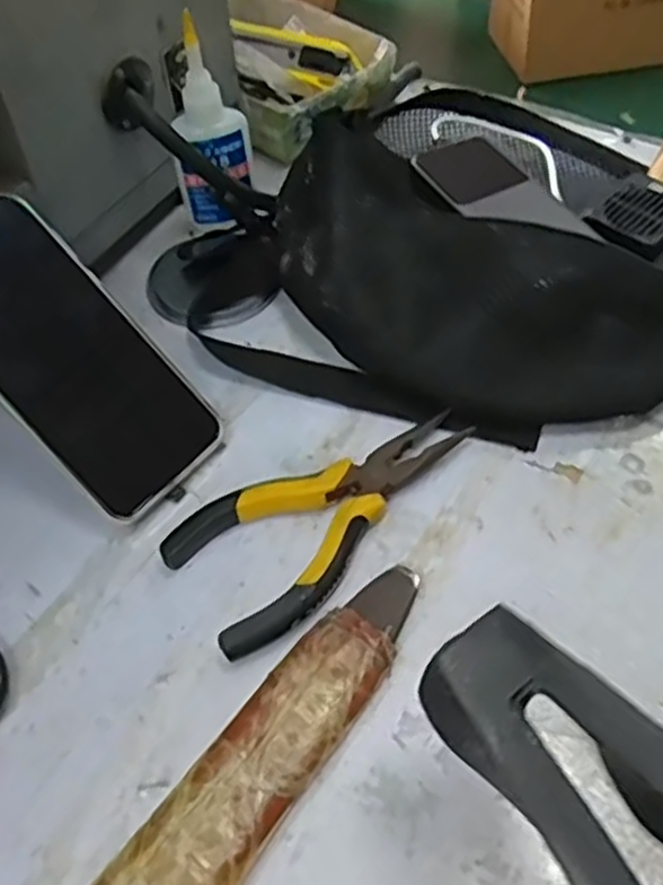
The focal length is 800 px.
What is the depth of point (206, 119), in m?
0.463
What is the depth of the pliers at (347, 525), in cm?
37.7
